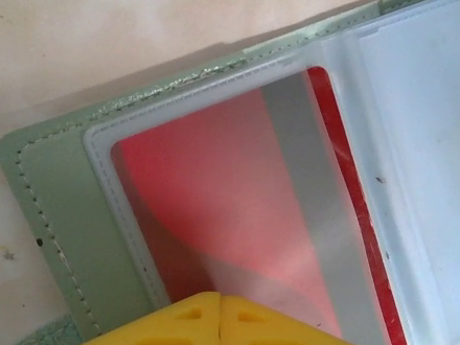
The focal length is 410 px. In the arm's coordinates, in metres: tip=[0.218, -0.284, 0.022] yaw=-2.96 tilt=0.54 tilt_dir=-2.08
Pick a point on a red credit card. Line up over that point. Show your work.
Red credit card: at (214, 194)
Spot straight below the gripper: (211, 306)
Gap right in the image ~ 0.000 m
Gap up in the image ~ 0.027 m
Image right, in the arm's axes = (cos(yaw), sin(yaw)) = (cos(-2.96), sin(-2.96)) = (-0.984, -0.181)
Image up, in the arm's axes = (-sin(yaw), cos(yaw)) = (0.181, -0.984)
Move = gap right * image right + gap up * image up = 0.000 * (-0.984, -0.181) + 0.027 * (0.181, -0.984) = (0.005, -0.027) m
Target = tip + move = (0.218, -0.284) + (0.005, -0.027) = (0.223, -0.311) m
Distance to move = sqrt(0.005**2 + (-0.027)**2) = 0.027 m
Lined up already (within 0.02 m)? 0.027 >= 0.02, so no
